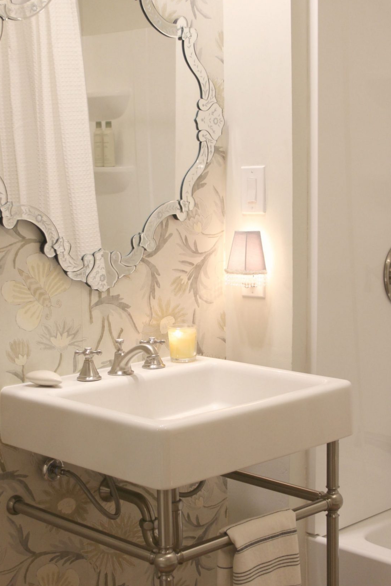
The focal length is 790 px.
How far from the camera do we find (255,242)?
2.09m

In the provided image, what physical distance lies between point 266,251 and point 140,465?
870mm

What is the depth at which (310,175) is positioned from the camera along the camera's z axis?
6.86 feet

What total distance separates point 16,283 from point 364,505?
1182 mm

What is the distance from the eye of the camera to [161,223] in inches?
82.6

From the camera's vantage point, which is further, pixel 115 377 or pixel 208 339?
pixel 208 339

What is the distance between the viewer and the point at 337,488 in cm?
178

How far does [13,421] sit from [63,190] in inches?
21.6

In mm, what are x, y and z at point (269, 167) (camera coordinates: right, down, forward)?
(196, -332, 2107)

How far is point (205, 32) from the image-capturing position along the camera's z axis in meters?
2.16

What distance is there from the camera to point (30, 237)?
1.82 m

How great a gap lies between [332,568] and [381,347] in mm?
698

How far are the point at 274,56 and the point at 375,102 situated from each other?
0.34 m

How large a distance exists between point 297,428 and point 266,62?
38.7 inches

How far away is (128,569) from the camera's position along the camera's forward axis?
205 cm

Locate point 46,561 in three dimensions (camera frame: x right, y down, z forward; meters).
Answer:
(-0.36, 0.65, 1.88)

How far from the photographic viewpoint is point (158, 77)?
6.72 feet

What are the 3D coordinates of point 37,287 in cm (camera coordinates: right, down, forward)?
(-37, -1, 184)

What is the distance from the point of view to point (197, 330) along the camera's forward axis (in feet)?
7.28
